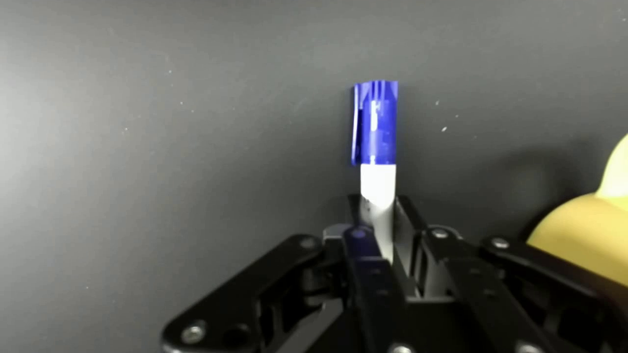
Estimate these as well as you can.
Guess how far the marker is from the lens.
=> 0.157 metres
